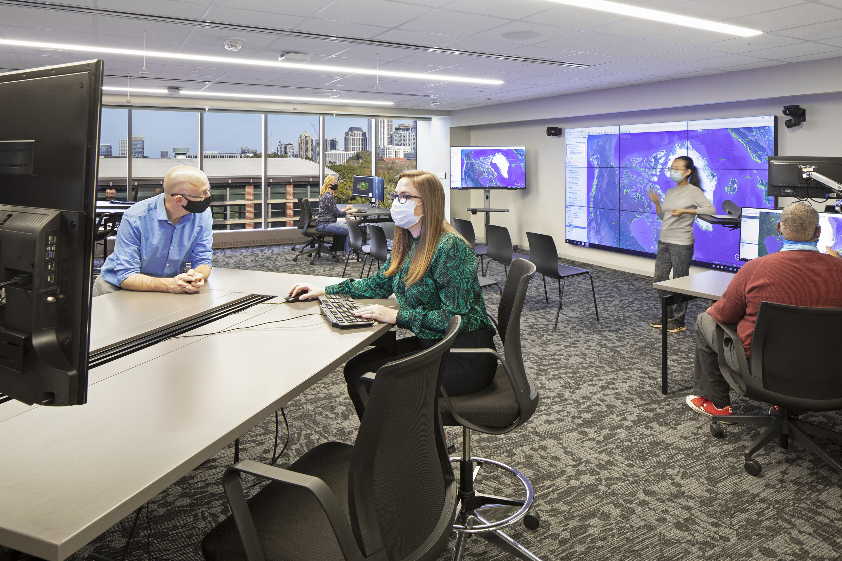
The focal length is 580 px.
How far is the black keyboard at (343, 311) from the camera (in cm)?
220.9
